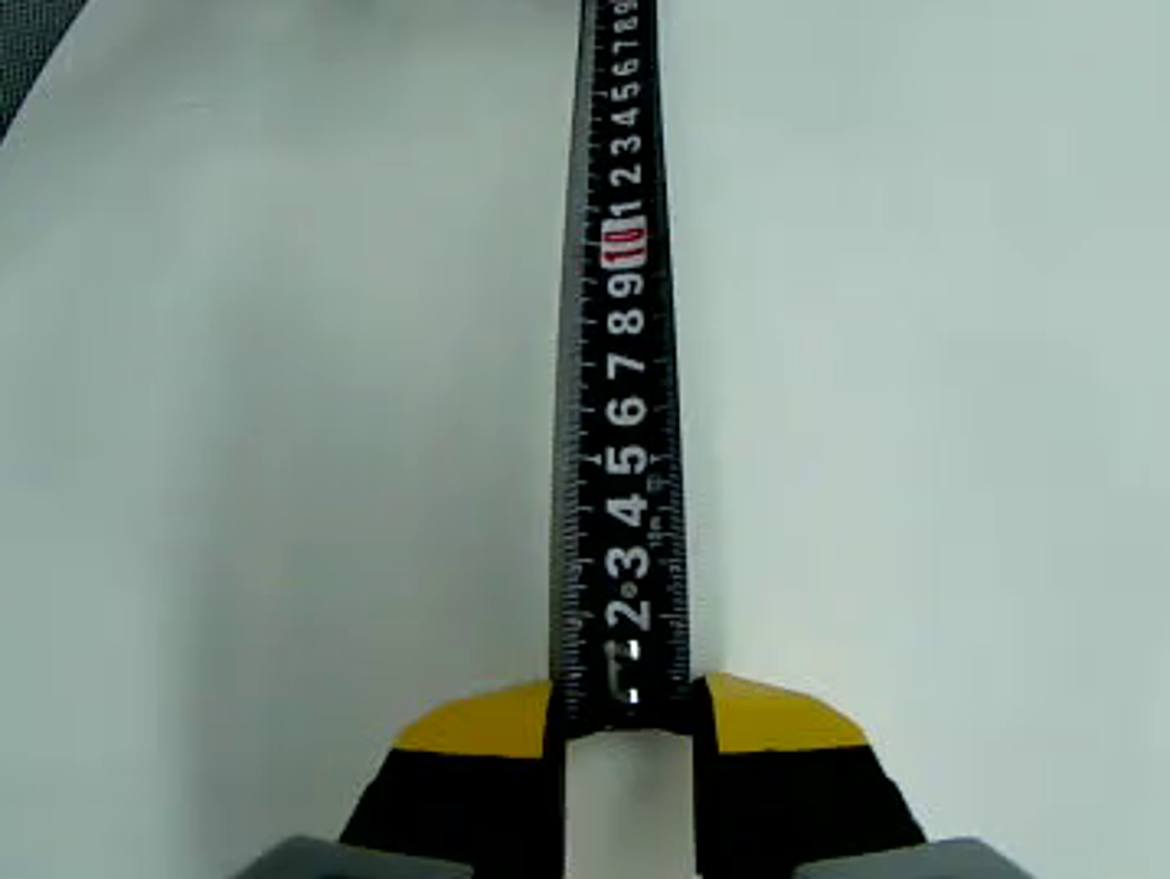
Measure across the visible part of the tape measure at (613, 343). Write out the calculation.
Physical size ≈ 2.3 cm
Endpoints: (563, 343), (674, 343)
Size in the image = 674 − 563 = 111 px
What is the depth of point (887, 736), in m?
0.124
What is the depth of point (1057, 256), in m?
0.173
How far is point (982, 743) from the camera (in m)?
0.122
